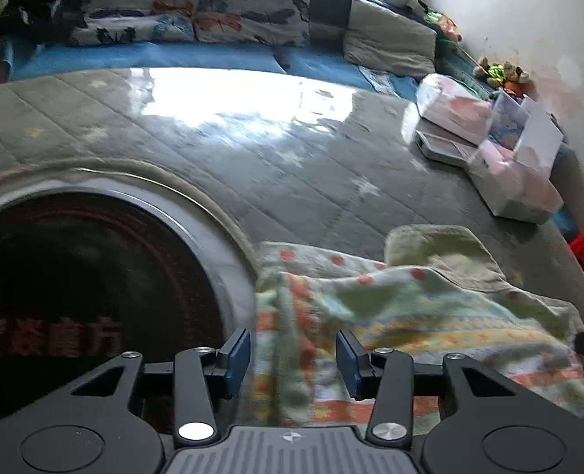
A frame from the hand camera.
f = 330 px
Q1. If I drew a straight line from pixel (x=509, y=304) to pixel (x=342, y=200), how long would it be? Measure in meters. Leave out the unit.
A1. 0.165

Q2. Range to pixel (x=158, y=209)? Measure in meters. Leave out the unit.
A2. 0.216

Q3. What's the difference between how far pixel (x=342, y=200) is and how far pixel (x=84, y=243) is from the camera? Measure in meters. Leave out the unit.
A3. 0.086

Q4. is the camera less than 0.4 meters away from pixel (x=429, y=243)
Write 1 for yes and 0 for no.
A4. 1

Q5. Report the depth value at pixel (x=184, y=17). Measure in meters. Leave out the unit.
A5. 1.244

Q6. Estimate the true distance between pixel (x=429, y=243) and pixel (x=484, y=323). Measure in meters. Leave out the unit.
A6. 0.077

